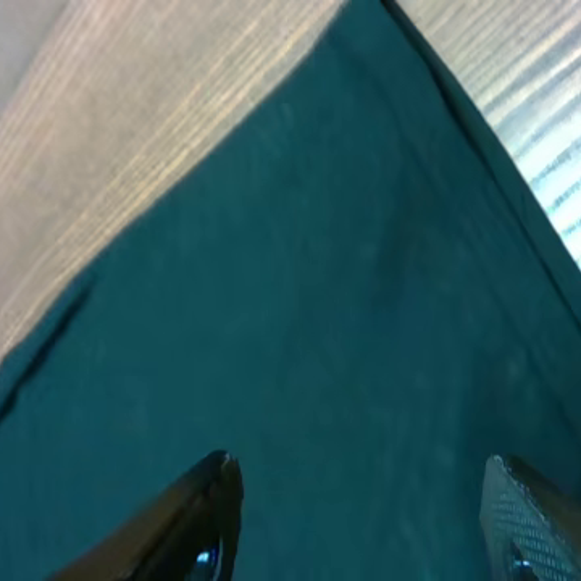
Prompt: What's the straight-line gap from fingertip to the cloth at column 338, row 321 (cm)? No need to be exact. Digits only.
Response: 11

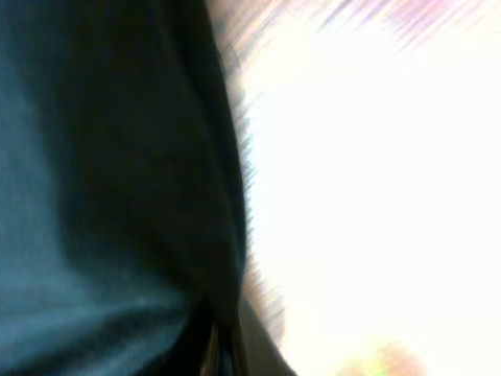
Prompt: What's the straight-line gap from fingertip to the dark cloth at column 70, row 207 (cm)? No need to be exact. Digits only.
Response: 5

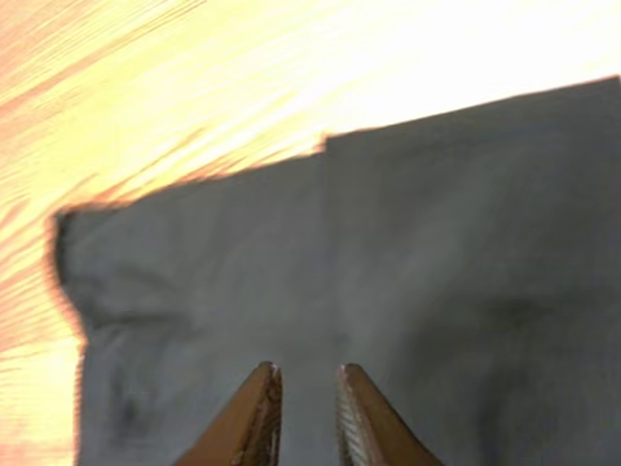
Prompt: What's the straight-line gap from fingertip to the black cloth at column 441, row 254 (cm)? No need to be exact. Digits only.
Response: 14

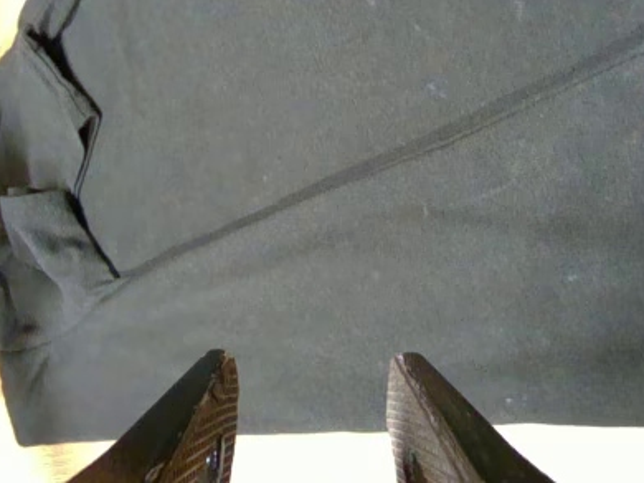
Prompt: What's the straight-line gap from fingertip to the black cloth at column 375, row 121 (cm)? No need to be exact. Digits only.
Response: 16

